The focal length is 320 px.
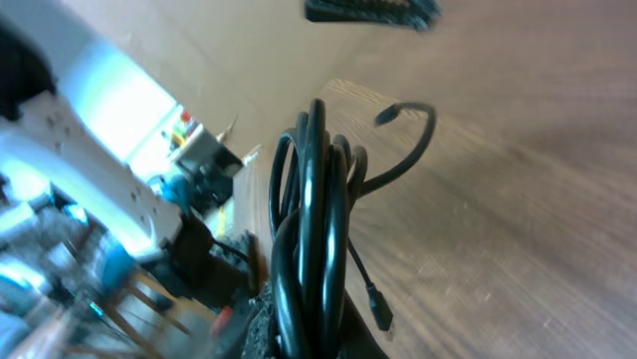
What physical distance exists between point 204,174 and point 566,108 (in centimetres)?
429.2

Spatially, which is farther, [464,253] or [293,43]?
[293,43]

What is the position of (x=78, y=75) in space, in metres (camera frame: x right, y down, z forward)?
(-2.799, -1.207, 3.771)

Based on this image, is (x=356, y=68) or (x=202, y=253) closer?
(x=202, y=253)

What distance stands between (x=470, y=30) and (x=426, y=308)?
0.497 meters

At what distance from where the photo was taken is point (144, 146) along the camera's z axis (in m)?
4.373

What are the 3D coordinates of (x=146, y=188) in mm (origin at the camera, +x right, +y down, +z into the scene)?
(-201, 13, 383)

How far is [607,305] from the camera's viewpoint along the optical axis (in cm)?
20.2

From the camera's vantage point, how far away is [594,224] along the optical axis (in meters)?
0.235

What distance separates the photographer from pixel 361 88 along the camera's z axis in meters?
0.739

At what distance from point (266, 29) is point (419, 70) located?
48.9cm

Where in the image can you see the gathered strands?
(314, 213)

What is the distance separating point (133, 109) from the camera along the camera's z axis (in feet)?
13.757

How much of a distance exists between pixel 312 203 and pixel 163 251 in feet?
1.202

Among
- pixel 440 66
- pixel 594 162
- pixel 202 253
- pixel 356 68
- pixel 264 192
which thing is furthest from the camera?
pixel 356 68

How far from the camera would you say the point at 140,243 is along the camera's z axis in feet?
1.243

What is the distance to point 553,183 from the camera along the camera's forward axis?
0.908 ft

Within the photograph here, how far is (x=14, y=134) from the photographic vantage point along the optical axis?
292mm
